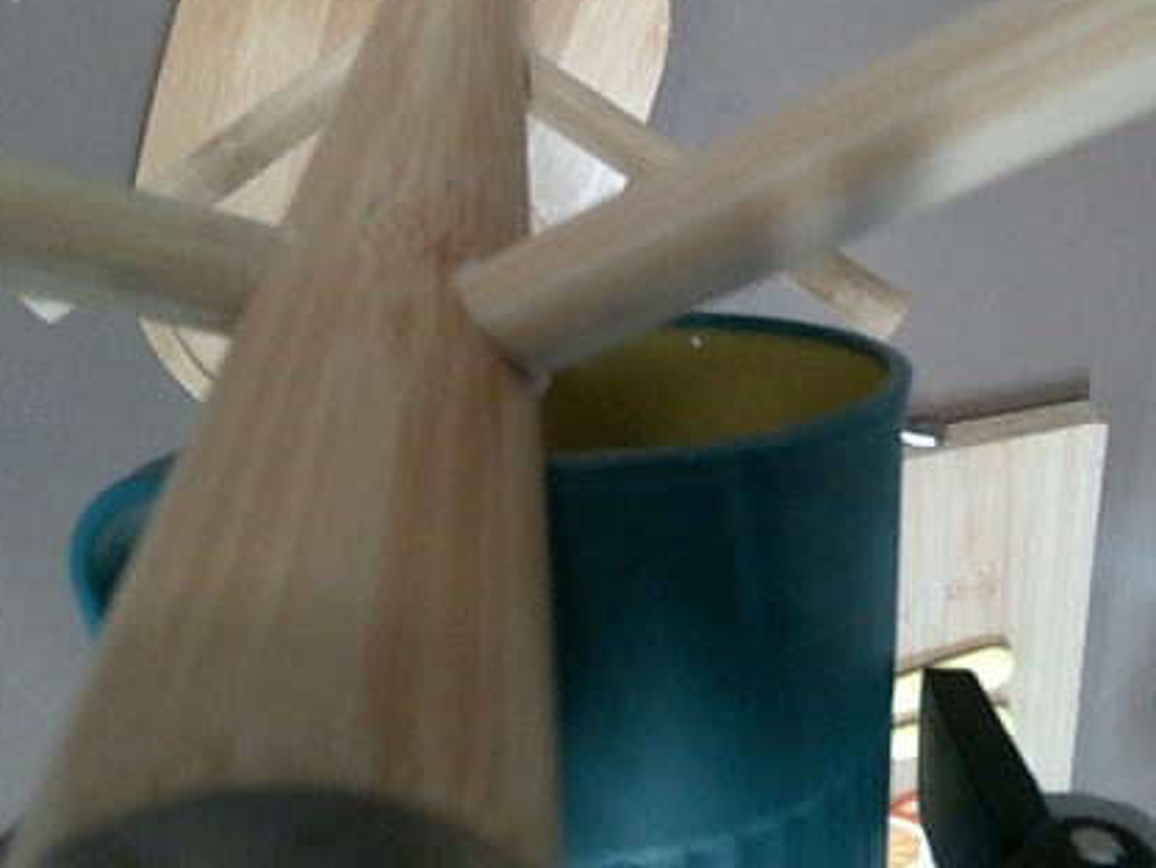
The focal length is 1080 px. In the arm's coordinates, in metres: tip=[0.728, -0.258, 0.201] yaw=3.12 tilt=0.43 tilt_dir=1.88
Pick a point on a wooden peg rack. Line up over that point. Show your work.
Wooden peg rack: at (375, 481)
Going straight down, the gripper lands at: (546, 231)
Gap right in the picture ~ -0.015 m
Gap up in the picture ~ 0.097 m (measured in the arm's xy plane; from this camera angle, the point appears below the landing spot)
Picture right, in the arm's axes = (cos(yaw), sin(yaw)) = (cos(3.12), sin(3.12)) = (-1.000, 0.022)
Picture up, in the arm's axes = (-sin(yaw), cos(yaw)) = (-0.022, -1.000)
Move = gap right * picture right + gap up * picture up = -0.015 * (-1.000, 0.022) + 0.097 * (-0.022, -1.000) = (0.013, -0.097) m
Goal = tip + move = (0.728, -0.258) + (0.013, -0.097) = (0.741, -0.355) m
Length of the move = sqrt(0.013**2 + (-0.097)**2) = 0.098 m
Already lined up (within 0.02 m)? 0.098 >= 0.02, so no
